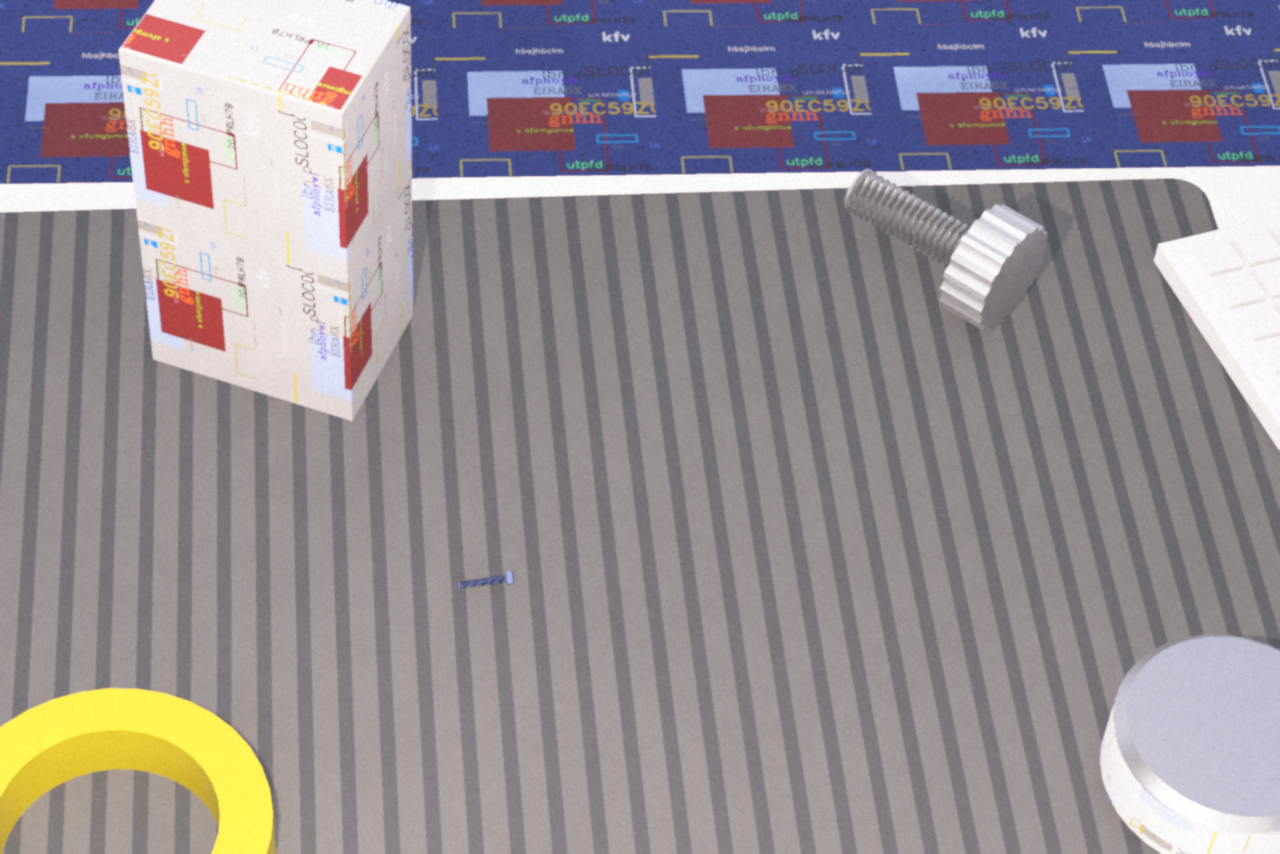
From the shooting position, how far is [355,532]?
108.3 centimetres

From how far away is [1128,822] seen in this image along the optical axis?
3.307 ft

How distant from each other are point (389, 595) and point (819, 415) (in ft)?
0.626

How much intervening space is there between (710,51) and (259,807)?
150.4 cm

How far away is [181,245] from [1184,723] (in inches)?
16.11

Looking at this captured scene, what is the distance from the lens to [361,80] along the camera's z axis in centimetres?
100.8

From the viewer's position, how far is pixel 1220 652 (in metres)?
1.024

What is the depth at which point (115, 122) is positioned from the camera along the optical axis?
2302 mm

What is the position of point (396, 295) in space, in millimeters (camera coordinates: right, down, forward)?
(-96, -52, 1126)

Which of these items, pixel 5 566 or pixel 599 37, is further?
pixel 599 37

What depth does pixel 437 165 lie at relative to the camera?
7.512ft

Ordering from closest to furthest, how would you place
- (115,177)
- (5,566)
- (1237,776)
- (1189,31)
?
1. (1237,776)
2. (5,566)
3. (115,177)
4. (1189,31)

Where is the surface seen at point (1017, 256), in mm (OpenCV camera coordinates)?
(151, -68, 1145)

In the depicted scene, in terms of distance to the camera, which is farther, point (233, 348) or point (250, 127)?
point (233, 348)

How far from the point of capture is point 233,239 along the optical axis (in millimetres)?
1065

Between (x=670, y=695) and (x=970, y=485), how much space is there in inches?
6.21

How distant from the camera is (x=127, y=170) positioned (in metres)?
2.267
